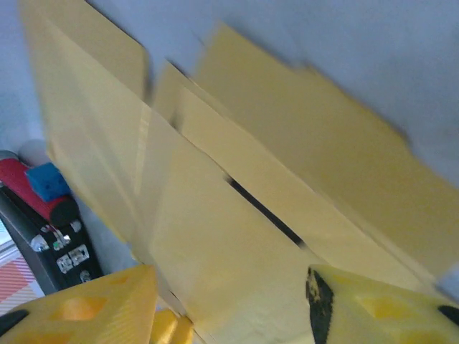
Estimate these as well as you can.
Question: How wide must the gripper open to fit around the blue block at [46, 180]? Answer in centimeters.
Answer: roughly 3.9 centimeters

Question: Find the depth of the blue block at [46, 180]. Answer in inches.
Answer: Around 14.0 inches.

